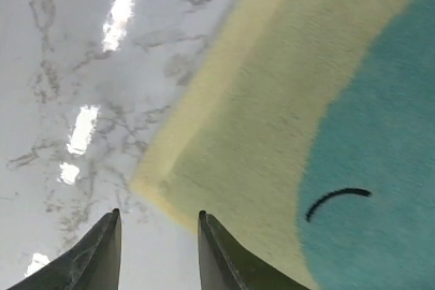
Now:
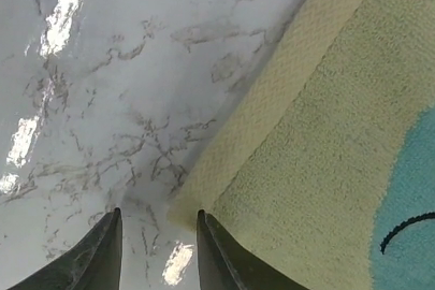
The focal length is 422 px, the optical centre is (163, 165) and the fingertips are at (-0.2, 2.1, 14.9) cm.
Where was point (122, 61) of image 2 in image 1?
[98, 61]
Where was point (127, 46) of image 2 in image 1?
[100, 49]
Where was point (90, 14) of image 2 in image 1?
[73, 26]
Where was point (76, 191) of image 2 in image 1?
[67, 160]
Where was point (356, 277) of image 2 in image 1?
[286, 241]
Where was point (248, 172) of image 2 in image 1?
[190, 151]
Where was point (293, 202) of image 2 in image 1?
[228, 177]
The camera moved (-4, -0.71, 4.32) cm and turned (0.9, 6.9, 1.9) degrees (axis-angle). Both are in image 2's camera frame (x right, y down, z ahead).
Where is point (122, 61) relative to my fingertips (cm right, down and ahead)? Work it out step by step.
In image 1: (98, 61)
Lens distortion: small
With the camera's turn undone = (98, 61) rotated by (-0.9, -6.9, -1.9) degrees = (42, 68)
Shift in x = 42 − 122 = -80 px
Pixels from centre = 42 − 163 = -121 px
Depth = (focal length × move right − pixels from centre × move ahead) ÷ shift = (422 × (-4) − (-121) × 4.32) ÷ (-80) = (-1688 − (-522.72)) ÷ (-80) = -1165.28 ÷ (-80) = 14.6 cm
Right of the camera = (x − centre x) × depth ÷ focal length = (122 − 163) × 14.6 ÷ 422 = -1.4 cm
Down from the camera = (y − centre y) × depth ÷ focal length = (61 − 165) × 14.6 ÷ 422 = -3.6 cm
From the fingertips = (right, down, depth) − fingertips = (-1.4, -3.6, 14.6) − (-0.2, 2.1, 14.9) = (-1.2, -5.7, -0.3) cm
Is that point where the fingertips would close? no
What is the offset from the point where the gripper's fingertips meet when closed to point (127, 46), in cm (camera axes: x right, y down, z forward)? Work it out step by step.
In image 1: (100, 49)
Lens distortion: small
With the camera's turn undone = (100, 49) rotated by (-0.9, -6.9, -1.9) degrees = (43, 56)
Shift in x = 43 − 127 = -84 px
Pixels from centre = 43 − 163 = -120 px
Depth = (focal length × move right − pixels from centre × move ahead) ÷ shift = (422 × (-4) − (-120) × 4.32) ÷ (-84) = (-1688 − (-518.4)) ÷ (-84) = -1169.6 ÷ (-84) = 13.9 cm
Right of the camera = (x − centre x) × depth ÷ focal length = (127 − 163) × 13.9 ÷ 422 = -1.2 cm
Down from the camera = (y − centre y) × depth ÷ focal length = (46 − 165) × 13.9 ÷ 422 = -3.9 cm
From the fingertips = (right, down, depth) − fingertips = (-1.2, -3.9, 13.9) − (-0.2, 2.1, 14.9) = (-1.0, -6.0, -1.0) cm
Is that point where the fingertips would close? no
